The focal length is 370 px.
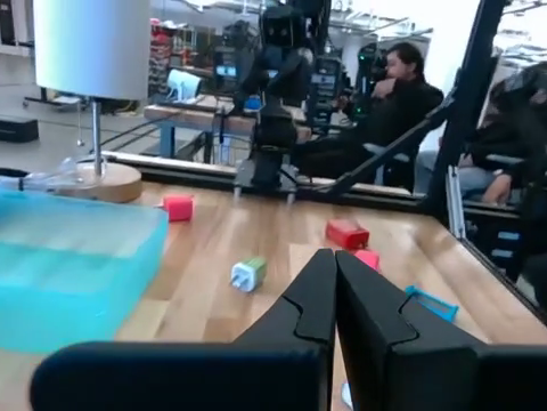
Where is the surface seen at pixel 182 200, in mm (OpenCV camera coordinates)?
(-149, -8, 625)

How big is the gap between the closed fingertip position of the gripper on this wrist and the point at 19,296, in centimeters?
29.2

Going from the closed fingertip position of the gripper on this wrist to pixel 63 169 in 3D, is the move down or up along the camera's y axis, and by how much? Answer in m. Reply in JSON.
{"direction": "up", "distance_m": 0.082}

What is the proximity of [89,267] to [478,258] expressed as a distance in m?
0.60

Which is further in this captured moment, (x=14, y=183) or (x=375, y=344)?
(x=14, y=183)

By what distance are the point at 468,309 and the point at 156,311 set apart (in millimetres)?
384

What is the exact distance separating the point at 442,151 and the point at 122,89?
615 millimetres

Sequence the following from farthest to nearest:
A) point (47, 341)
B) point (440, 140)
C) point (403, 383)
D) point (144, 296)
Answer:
point (440, 140), point (144, 296), point (47, 341), point (403, 383)

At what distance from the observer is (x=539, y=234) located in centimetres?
80.0

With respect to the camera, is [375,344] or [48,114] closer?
[375,344]

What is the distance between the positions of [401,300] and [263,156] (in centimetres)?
69.2

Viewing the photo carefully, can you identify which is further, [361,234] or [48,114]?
[48,114]

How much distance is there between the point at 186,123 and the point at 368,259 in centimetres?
172.7

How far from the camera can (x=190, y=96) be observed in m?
2.29

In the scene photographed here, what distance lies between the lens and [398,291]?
0.249 ft

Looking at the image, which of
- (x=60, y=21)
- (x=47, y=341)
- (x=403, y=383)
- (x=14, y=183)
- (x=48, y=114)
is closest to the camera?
(x=403, y=383)

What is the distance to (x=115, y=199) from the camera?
0.65 m

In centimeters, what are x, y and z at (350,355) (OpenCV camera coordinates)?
(1.8, 3.5, 8.4)

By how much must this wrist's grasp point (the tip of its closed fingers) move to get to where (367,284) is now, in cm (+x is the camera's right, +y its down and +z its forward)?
(0.3, -0.2, -2.8)

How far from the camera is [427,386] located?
44 mm

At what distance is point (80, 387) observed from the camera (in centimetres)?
3.8

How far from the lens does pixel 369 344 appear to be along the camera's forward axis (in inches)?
2.72

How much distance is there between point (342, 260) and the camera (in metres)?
0.10

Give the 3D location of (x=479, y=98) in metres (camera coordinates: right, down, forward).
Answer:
(0.412, -0.214, 0.709)

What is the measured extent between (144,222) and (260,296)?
0.18 m

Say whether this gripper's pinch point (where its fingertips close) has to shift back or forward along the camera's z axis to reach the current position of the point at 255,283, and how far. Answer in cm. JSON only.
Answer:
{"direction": "forward", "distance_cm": 34.6}

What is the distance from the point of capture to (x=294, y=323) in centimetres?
6.4
